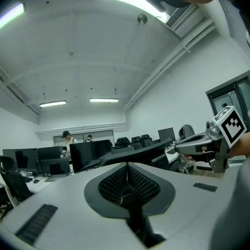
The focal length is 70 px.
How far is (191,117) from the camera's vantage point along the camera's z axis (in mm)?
1485

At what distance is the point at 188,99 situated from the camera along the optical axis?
1502 millimetres

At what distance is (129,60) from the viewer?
1972mm

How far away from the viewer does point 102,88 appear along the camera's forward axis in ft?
9.868

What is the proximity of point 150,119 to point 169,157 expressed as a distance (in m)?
2.102

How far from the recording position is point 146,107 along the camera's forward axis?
3150 mm

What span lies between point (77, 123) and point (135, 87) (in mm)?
3607

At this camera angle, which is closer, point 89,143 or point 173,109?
point 89,143

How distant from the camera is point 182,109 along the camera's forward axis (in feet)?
5.596

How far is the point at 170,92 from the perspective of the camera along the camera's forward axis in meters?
1.964

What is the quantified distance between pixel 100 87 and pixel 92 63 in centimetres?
124.9

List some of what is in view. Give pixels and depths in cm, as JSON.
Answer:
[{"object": "backrest", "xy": [136, 140], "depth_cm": 232.9}]

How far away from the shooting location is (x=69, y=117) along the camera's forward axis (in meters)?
3.527

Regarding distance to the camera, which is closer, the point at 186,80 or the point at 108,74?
the point at 186,80

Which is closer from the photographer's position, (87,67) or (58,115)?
(87,67)

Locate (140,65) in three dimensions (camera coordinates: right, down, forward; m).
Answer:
(0.560, -2.144, 2.179)

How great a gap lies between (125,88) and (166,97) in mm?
1931

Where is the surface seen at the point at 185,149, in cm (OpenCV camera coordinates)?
(15.0, 6.0, 14.8)
